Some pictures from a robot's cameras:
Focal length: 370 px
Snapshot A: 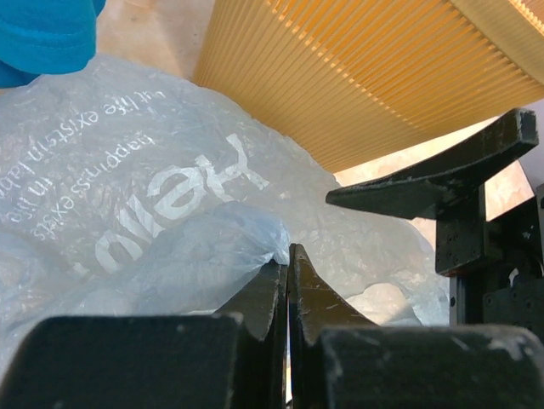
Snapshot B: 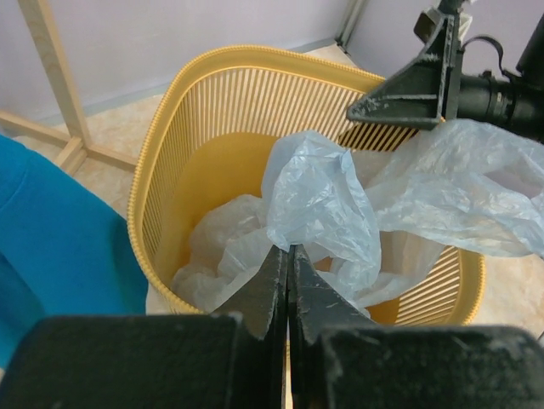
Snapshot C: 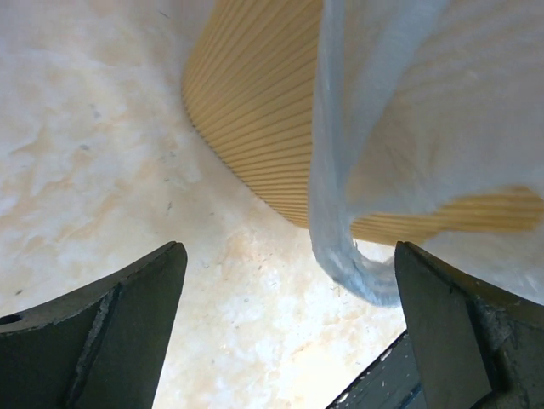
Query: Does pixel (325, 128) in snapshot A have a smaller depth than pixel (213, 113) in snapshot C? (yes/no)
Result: no
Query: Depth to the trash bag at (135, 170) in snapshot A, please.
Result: 24.7 centimeters
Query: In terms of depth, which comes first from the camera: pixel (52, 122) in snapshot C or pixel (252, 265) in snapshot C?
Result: pixel (52, 122) in snapshot C
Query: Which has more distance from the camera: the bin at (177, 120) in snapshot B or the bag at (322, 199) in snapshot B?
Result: the bin
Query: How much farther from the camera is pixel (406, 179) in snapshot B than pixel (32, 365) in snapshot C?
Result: 19.5 centimeters
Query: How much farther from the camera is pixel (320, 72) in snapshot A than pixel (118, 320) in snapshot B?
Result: 21.2 centimeters
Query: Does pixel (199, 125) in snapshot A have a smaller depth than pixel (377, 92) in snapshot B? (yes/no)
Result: yes
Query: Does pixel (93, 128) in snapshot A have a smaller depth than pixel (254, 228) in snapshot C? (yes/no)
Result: yes
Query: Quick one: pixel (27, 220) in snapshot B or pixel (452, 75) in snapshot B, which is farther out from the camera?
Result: pixel (452, 75) in snapshot B
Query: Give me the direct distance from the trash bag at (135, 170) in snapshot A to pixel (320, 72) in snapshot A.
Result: 14.0 centimeters
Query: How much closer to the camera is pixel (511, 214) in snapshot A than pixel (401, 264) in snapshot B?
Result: 10.0 centimeters
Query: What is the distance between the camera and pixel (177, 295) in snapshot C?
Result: 14.1 centimeters
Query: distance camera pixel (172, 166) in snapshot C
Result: 27.9 centimeters
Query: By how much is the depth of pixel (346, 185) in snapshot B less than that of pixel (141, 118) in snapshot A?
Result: 11.0 centimeters
